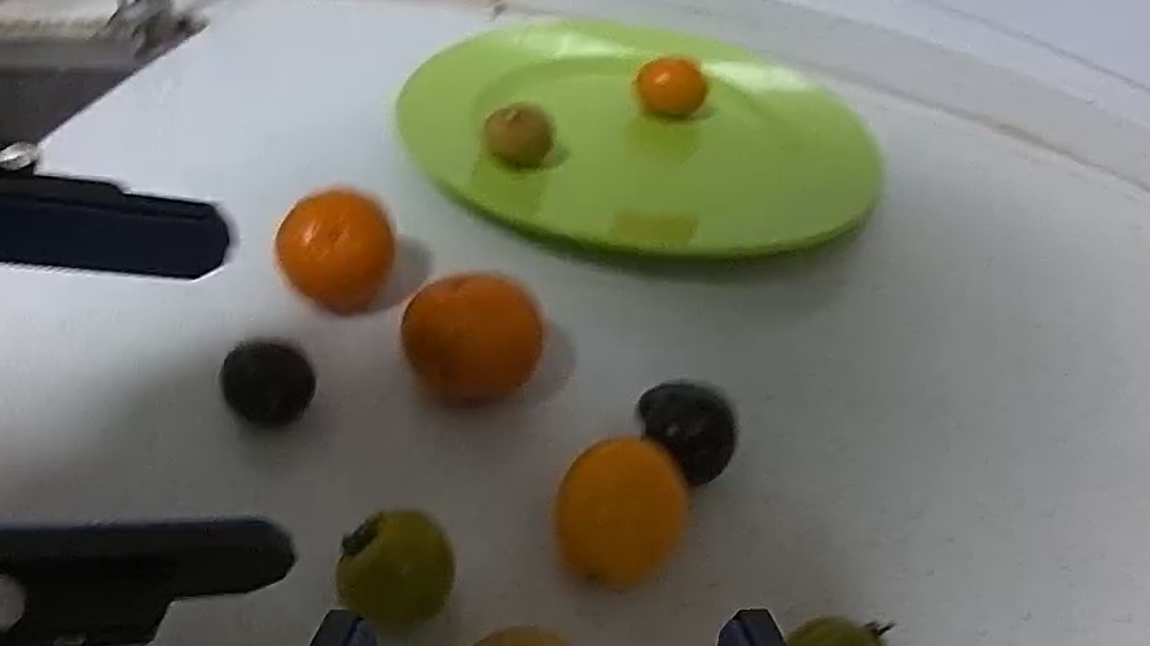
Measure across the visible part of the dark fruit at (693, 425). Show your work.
Physical size ≈ 2.8 cm
Opposite edges: (658, 386), (727, 463)
Size in the image = √((727 - 658)² + (463 - 386)²) = 103 px
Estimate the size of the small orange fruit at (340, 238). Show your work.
Physical size ≈ 3.7 cm
Opposite edges: (305, 297), (366, 196)
Size in the image = √((366 - 305)² + (297 - 196)²) = 118 px
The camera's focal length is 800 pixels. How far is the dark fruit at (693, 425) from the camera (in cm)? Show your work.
Depth = focal length · physical size / size in the image = 800 · 2.8 / 103 = 21.7 cm
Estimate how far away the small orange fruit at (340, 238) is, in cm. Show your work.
Depth = focal length · physical size / size in the image = 800 · 3.7 / 118 = 25.1 cm
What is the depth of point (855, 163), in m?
0.32
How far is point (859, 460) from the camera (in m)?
0.23
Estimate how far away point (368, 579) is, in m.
0.17
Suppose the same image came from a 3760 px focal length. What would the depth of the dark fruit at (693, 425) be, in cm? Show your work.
Depth = focal length · physical size / size in the image = 3760 · 2.8 / 103 = 102.2 cm
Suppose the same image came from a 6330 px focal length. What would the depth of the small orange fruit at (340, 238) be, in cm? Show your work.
Depth = focal length · physical size / size in the image = 6330 · 3.7 / 118 = 198.5 cm
